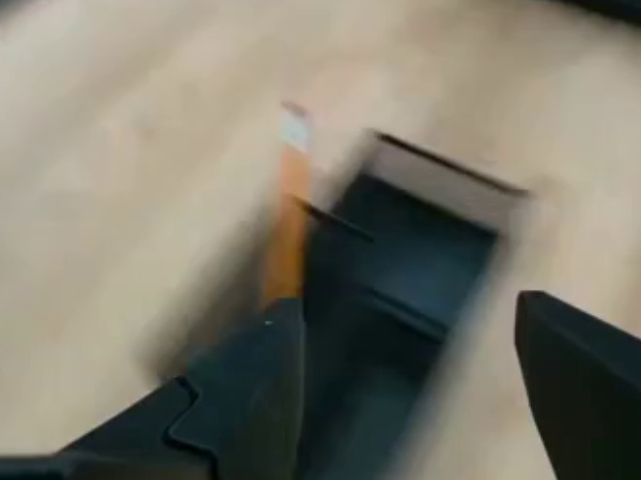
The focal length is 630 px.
Prompt: distance camera the point at (x=212, y=103)
Tell me briefly.
Response: Close to 459 millimeters.

Prompt: Determine whether the point at (x=603, y=18) is located at a distance greater than 900 millimeters from the camera. Write 1 for yes and 0 for no.
Response: 0

Prompt: Tell me whether the point at (x=378, y=444) is closer to the camera than the point at (x=239, y=119). Write 1 for yes and 0 for no.
Response: 1

Prompt: Depth order question: does the point at (x=516, y=146) come after the point at (x=399, y=0) going away from the camera? Write 1 for yes and 0 for no.
Response: 0

Prompt: From where this photo was taken, how far away is the point at (x=233, y=420)? Answer in a sentence.
Response: It's 66 millimeters away.

